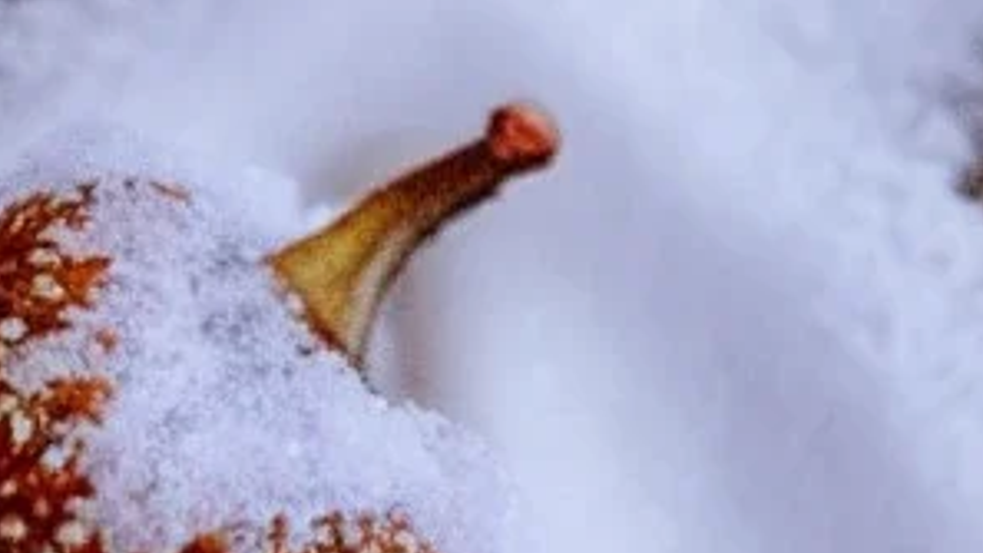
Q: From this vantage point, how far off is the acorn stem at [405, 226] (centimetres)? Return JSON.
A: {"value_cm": 20.3}
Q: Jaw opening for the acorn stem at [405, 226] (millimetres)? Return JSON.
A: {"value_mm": 4}
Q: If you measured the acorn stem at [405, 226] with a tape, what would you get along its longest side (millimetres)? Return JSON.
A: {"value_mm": 18}
